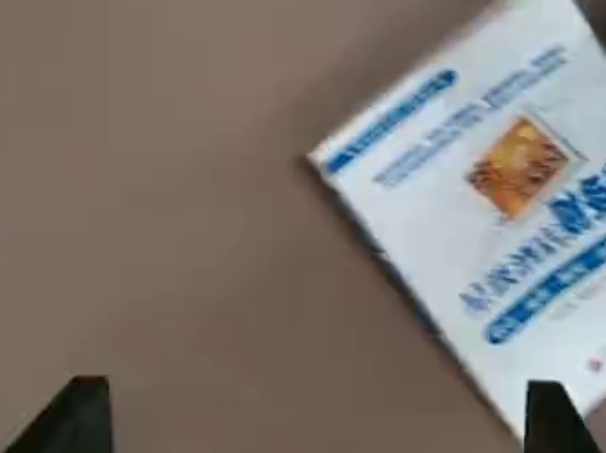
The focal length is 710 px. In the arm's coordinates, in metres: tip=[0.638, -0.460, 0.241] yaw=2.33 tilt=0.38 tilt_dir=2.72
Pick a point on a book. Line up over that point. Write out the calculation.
Book: pixel (508, 177)
Spot straight below the gripper: (199, 260)
Gap right in the image ≈ 0.174 m
Gap up in the image ≈ 0.044 m
Image right, in the arm's axes = (cos(yaw), sin(yaw)) = (cos(2.33), sin(2.33)) = (-0.688, 0.725)
Image up, in the arm's axes = (-sin(yaw), cos(yaw)) = (-0.725, -0.688)
Move = gap right · image right + gap up · image up = 0.174 · (-0.688, 0.725) + 0.044 · (-0.725, -0.688) = (-0.152, 0.096) m
Goal = tip + move = (0.638, -0.460) + (-0.152, 0.096) = (0.486, -0.364) m
Length of the move = √((-0.152)² + 0.096²) = 0.180 m
Lined up to begin with (within 0.02 m)? 0.180 ≥ 0.02, so no
